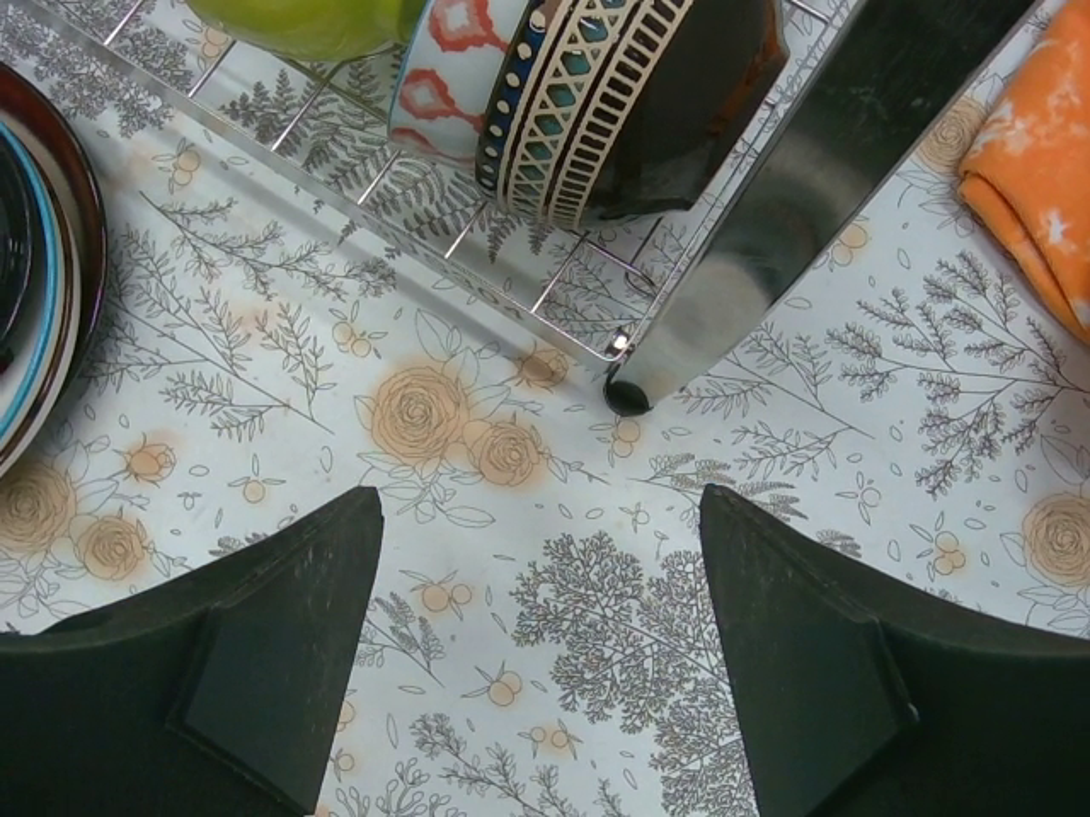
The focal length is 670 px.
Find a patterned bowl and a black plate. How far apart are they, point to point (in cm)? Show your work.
Patterned bowl: pixel (452, 63), depth ≈ 17.0 cm
Black plate: pixel (17, 213), depth ≈ 24.6 cm
Offset across the image ≈ 17.3 cm
Depth offset = 24.6 - 17.0 = 7.6 cm
Total distance = √(offset across the image² + depth offset²) = √(17.3² + 7.6²) = 18.9 cm
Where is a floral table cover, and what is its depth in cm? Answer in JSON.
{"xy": [281, 365], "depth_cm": 28.7}
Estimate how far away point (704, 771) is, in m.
0.273
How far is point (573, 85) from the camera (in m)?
0.161
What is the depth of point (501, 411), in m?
0.285
